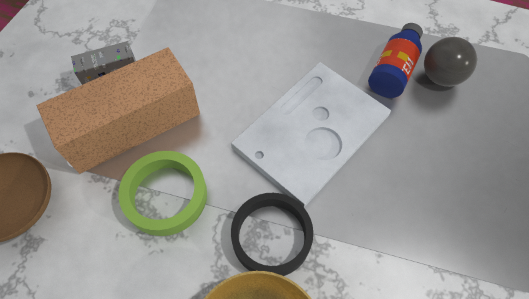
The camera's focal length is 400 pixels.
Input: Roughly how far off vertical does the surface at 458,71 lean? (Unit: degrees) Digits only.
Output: 26
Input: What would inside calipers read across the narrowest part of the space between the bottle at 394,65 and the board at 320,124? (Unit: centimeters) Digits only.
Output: 1.5
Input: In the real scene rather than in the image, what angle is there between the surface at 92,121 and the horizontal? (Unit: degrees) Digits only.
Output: 0
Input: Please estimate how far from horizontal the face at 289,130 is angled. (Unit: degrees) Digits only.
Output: 0
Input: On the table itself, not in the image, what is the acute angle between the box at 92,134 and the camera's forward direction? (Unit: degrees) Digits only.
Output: 57
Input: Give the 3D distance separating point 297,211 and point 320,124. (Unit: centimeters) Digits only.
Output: 12.8
